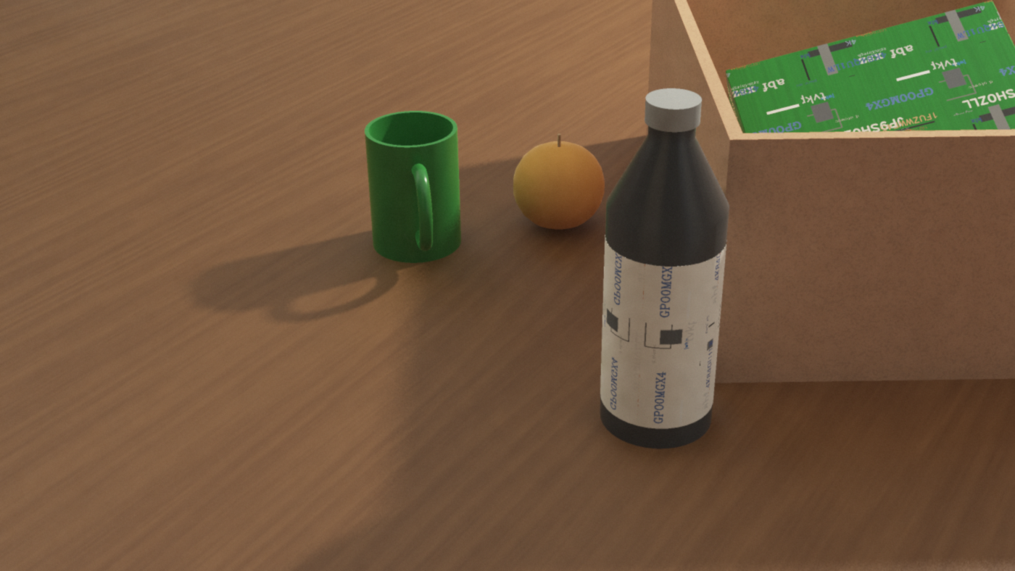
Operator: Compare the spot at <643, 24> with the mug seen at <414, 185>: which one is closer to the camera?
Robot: Should be the mug seen at <414, 185>.
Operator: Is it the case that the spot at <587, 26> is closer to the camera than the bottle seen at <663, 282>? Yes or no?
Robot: no
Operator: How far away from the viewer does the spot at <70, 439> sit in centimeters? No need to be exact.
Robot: Estimated at 77 centimetres.
